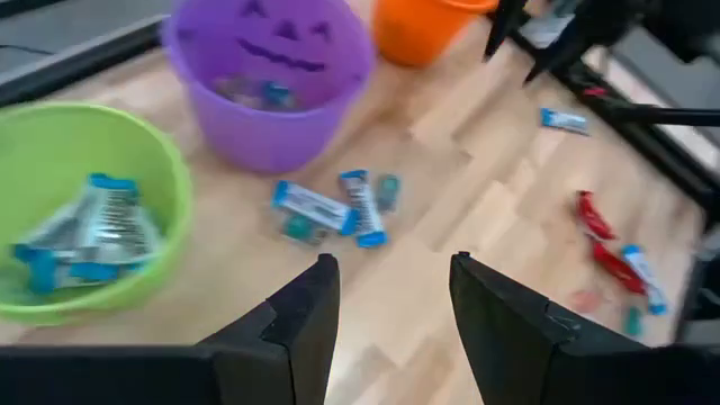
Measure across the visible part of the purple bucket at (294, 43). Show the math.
Actual span ~ 14.1 cm
Edges: (186, 86), (362, 86)
Span in the image = 362 - 186 = 176 px
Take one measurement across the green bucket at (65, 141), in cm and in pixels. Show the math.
Actual span ~ 14.6 cm
Edges: (95, 106), (95, 313)
Span in the image = 313 - 106 = 207 px
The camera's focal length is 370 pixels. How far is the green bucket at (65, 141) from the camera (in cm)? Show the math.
Depth = focal length * actual span / span in the image = 370 * 14.6 / 207 = 26.1 cm
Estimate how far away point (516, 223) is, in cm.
48.7
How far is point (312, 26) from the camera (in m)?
0.391
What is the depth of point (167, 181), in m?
0.299
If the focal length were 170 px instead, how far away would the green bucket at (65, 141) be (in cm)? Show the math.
Depth = focal length * actual span / span in the image = 170 * 14.6 / 207 = 12.0 cm
